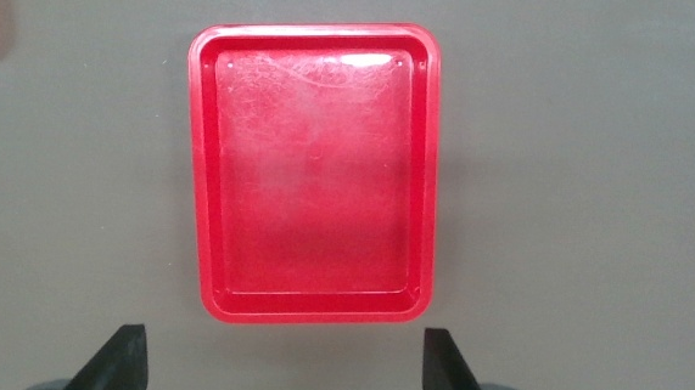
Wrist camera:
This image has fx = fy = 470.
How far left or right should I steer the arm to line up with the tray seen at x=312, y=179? 0.004 m right
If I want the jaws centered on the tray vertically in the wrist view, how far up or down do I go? 0.002 m up
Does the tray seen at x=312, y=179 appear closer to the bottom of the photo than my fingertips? no
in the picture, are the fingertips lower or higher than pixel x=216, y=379 higher
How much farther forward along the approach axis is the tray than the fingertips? about 0.381 m
